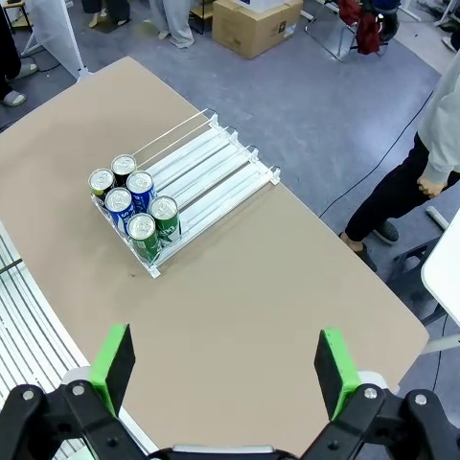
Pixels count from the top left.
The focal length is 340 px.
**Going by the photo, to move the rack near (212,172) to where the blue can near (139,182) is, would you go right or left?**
left

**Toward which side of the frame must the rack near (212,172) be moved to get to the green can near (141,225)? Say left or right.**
left

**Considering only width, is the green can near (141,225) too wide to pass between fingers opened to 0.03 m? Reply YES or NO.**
YES

